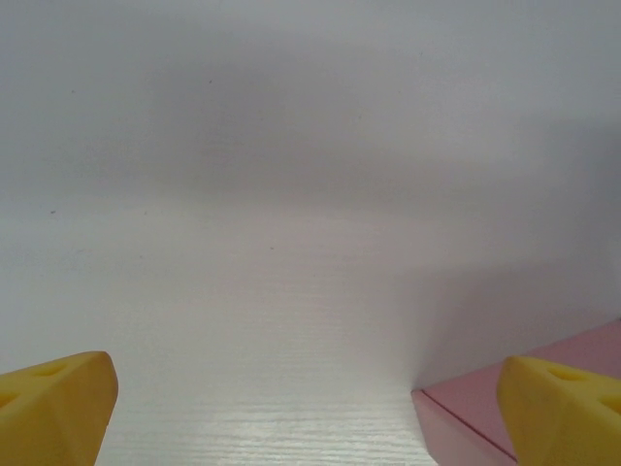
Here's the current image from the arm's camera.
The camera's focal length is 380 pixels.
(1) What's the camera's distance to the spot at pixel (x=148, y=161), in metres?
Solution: The camera is 0.197 metres from the spot at pixel (x=148, y=161).
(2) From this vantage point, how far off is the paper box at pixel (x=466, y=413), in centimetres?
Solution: The paper box at pixel (x=466, y=413) sits about 17.8 centimetres away.
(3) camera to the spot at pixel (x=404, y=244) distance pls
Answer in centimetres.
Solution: Around 22.1 centimetres.
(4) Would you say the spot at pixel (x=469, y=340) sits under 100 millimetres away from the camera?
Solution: no
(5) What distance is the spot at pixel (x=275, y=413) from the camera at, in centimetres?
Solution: 20.3 centimetres from the camera.
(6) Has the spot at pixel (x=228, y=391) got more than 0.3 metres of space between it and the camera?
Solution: no
